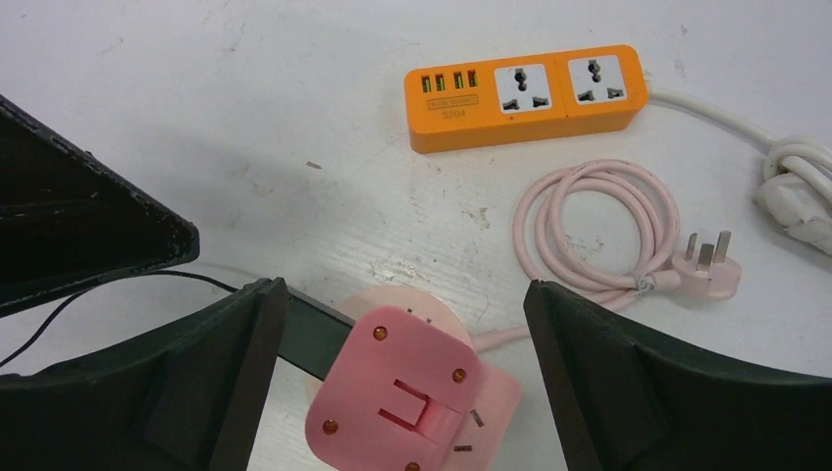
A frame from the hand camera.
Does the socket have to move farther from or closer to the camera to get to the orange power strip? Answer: farther
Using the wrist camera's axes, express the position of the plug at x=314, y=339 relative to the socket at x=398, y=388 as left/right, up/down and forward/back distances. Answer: left: 1.7 inches / up: 0.3 inches / forward: 1.7 inches
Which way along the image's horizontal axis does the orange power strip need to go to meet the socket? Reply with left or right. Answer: left
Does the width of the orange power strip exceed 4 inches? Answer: nope
